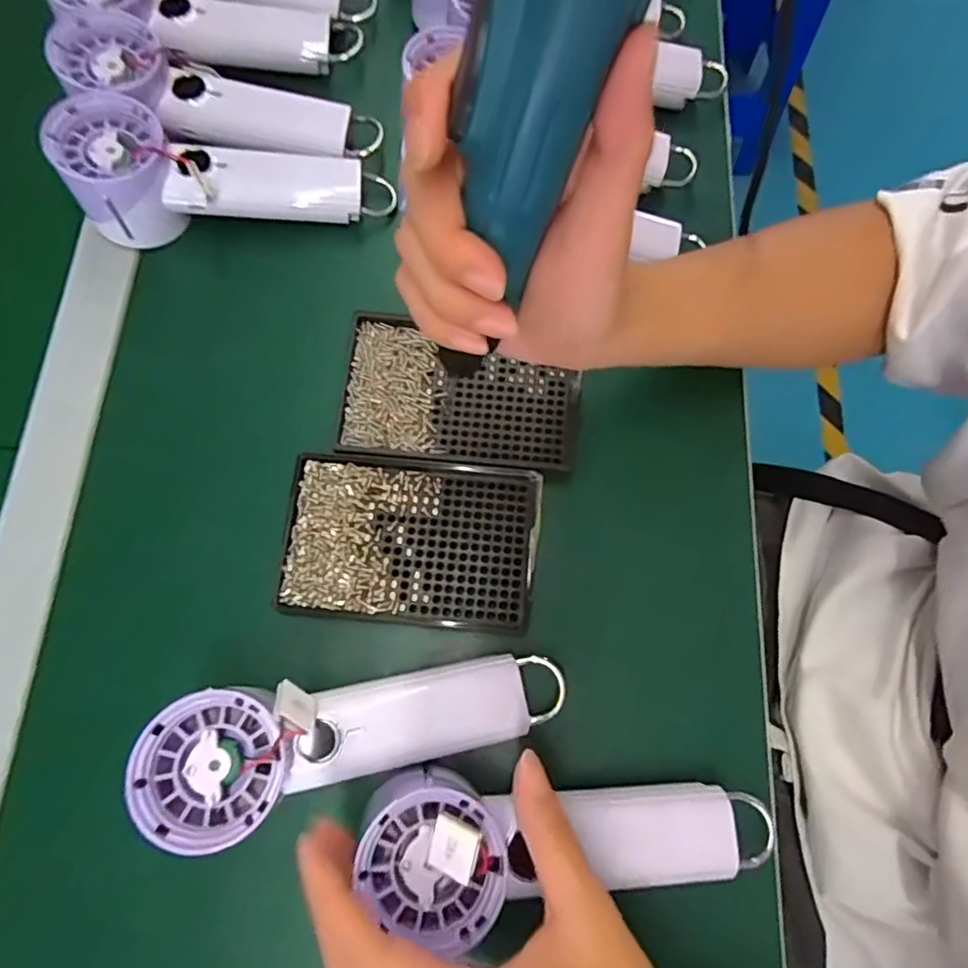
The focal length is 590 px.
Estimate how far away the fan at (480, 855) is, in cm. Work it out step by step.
Opposite edges: (358, 837), (767, 861)
Physical size ~ 19.0 cm
Size in pixels = sqrt((767 - 358)**2 + (861 - 837)**2) = 410 px
Depth = focal length * physical size / size in pixels = 590 * 19.0 / 410 = 27.3 cm
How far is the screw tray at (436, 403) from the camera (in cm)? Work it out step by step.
Opposite edges: (345, 381), (578, 406)
Physical size ~ 13.9 cm
Size in pixels = sqrt((578 - 345)**2 + (406 - 381)**2) = 234 px
Depth = focal length * physical size / size in pixels = 590 * 13.9 / 234 = 35.0 cm
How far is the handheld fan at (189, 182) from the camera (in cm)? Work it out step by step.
Opposite edges: (42, 121), (391, 216)
Physical size ~ 22.6 cm
Size in pixels = sqrt((391 - 42)**2 + (216 - 121)**2) = 362 px
Depth = focal length * physical size / size in pixels = 590 * 22.6 / 362 = 36.8 cm
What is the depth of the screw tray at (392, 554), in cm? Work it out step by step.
Opposite edges: (287, 527), (537, 552)
Physical size ~ 13.9 cm
Size in pixels = sqrt((537 - 287)**2 + (552 - 527)**2) = 251 px
Depth = focal length * physical size / size in pixels = 590 * 13.9 / 251 = 32.7 cm
